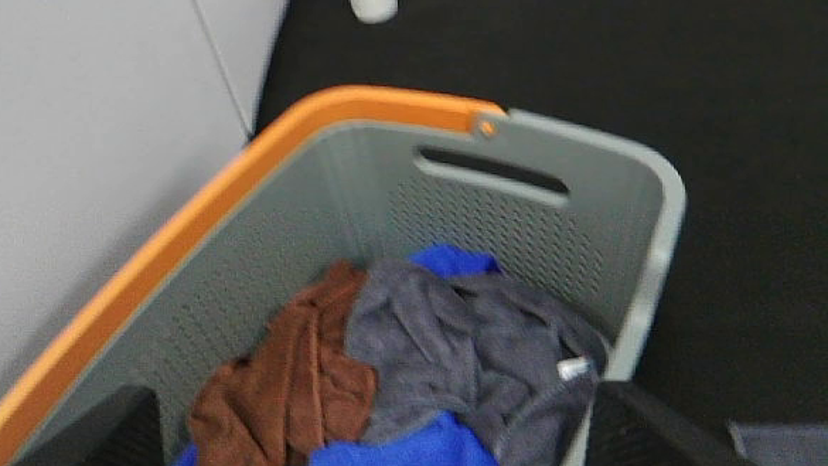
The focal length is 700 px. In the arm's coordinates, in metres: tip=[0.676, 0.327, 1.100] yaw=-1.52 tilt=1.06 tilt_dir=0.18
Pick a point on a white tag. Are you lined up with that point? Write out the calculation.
White tag: pixel (571, 368)
Spot straight below the gripper: below the image
Offset right in the image ≈ 0.069 m
Offset up in the image ≈ 0.174 m
Image right, in the arm's axes = (cos(yaw), sin(yaw)) = (cos(-1.52), sin(-1.52)) = (0.051, -0.999)
Image up, in the arm's axes = (-sin(yaw), cos(yaw)) = (0.999, 0.051)
Move = offset right * image right + offset up * image up = 0.069 * (0.051, -0.999) + 0.174 * (0.999, 0.051) = (0.177, -0.060) m
Goal = tip + move = (0.676, 0.327) + (0.177, -0.060) = (0.853, 0.267) m
Distance to move = sqrt(0.177^2 + (-0.060)^2) = 0.187 m
Lined up (within 0.02 m)? 0.187 >= 0.02, so no
